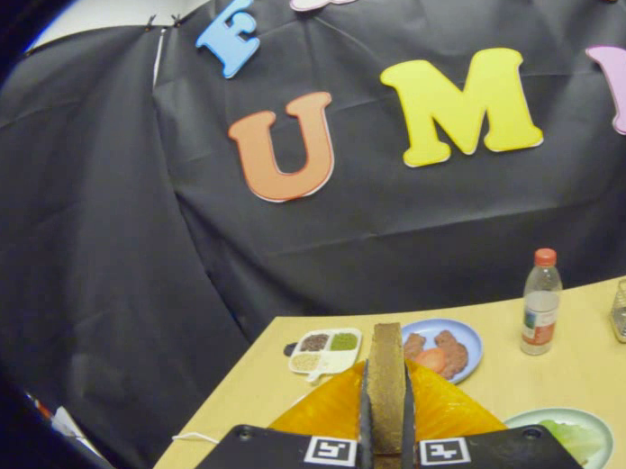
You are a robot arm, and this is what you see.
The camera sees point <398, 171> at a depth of 71.6 cm.
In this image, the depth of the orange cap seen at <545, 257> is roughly 32.4 cm.
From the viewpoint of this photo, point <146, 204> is 81.4 cm away.
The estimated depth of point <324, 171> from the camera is 79.1 cm.
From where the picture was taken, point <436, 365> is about 44.5 cm away.
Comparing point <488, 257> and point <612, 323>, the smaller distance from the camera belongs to point <612, 323>.
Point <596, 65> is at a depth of 32.9 cm.
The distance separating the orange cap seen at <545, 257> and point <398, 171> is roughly 47.0 cm.
